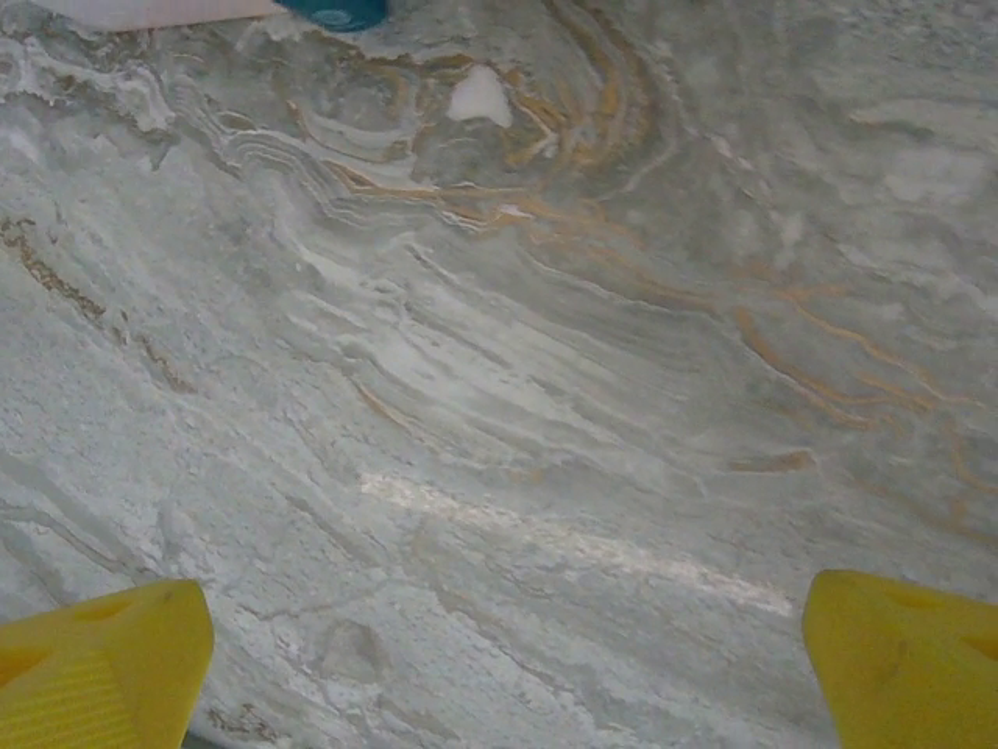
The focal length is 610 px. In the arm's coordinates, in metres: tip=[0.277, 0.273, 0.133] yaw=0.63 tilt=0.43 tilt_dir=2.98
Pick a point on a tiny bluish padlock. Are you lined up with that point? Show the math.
Tiny bluish padlock: pixel (348, 22)
Where the gripper would land: (611, 432)
Offset right in the image ≈ -0.076 m
Offset up in the image ≈ 0.130 m
Image right, in the arm's axes = (cos(yaw), sin(yaw)) = (cos(0.63), sin(0.63)) = (0.808, 0.589)
Image up, in the arm's axes = (-sin(yaw), cos(yaw)) = (-0.589, 0.808)
Move = offset right * image right + offset up * image up = -0.076 * (0.808, 0.589) + 0.130 * (-0.589, 0.808) = (-0.138, 0.060) m
Goal = tip + move = (0.277, 0.273) + (-0.138, 0.060) = (0.139, 0.333) m
Length of the move = sqrt((-0.138)^2 + 0.060^2) = 0.150 m
Lined up (within 0.02 m)? 0.150 >= 0.02, so no
